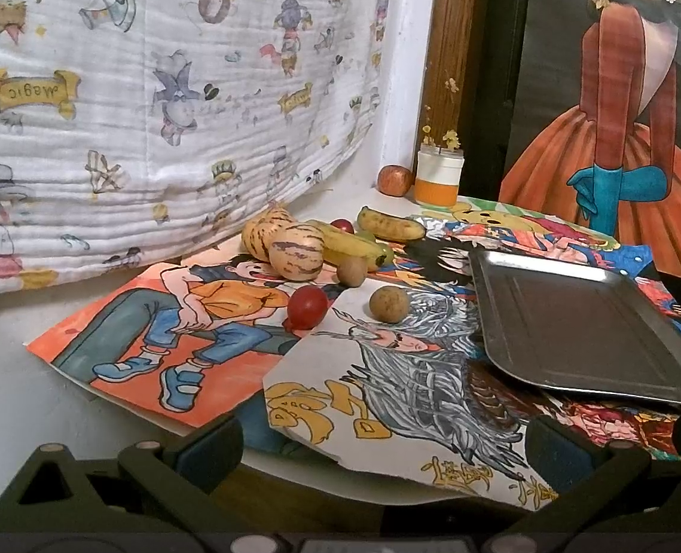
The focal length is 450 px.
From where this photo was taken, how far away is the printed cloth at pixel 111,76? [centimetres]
I'd say 24.7 cm.

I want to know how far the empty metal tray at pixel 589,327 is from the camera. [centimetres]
It's 34.9 cm away.

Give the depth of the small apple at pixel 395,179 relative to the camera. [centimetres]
Around 80.2 cm.

